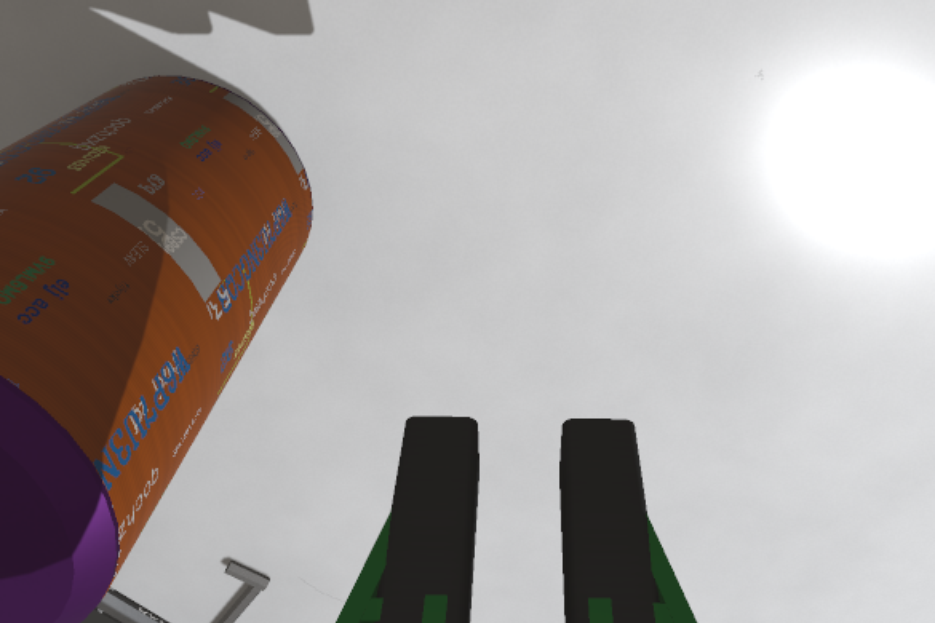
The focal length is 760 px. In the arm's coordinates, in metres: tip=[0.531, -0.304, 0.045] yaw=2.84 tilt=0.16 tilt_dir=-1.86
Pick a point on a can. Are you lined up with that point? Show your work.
Can: pixel (125, 320)
Going straight down, the gripper lands at: (524, 173)
Error right in the picture: about -0.062 m
Error up in the picture: about 0.011 m, ignoring height (the point only appears below the landing spot because of the viewpoint)
Picture right, in the arm's axes = (cos(yaw), sin(yaw)) = (cos(2.84), sin(2.84)) = (-0.955, 0.297)
Picture up, in the arm's axes = (-sin(yaw), cos(yaw)) = (-0.297, -0.955)
Move = error right * picture right + error up * picture up = -0.062 * (-0.955, 0.297) + 0.011 * (-0.297, -0.955) = (0.056, -0.029) m
Goal = tip + move = (0.531, -0.304) + (0.056, -0.029) = (0.587, -0.333) m
Distance to move = sqrt(0.056^2 + (-0.029)^2) = 0.063 m
Lined up (within 0.02 m)? 0.063 >= 0.02, so no
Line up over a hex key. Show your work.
Hex key: pixel (243, 599)
Going straight down, the gripper lands at: (524, 173)
Error right in the picture: about -0.102 m
Error up in the picture: about -0.171 m
Picture right, in the arm's axes = (cos(yaw), sin(yaw)) = (cos(2.84), sin(2.84)) = (-0.955, 0.297)
Picture up, in the arm's axes = (-sin(yaw), cos(yaw)) = (-0.297, -0.955)
Move = error right * picture right + error up * picture up = -0.102 * (-0.955, 0.297) + (-0.171) * (-0.297, -0.955) = (0.148, 0.133) m
Goal = tip + move = (0.531, -0.304) + (0.148, 0.133) = (0.679, -0.171) m
Distance to move = sqrt(0.148^2 + 0.133^2) = 0.199 m
Lined up before moving (within 0.02 m)? 0.199 >= 0.02, so no
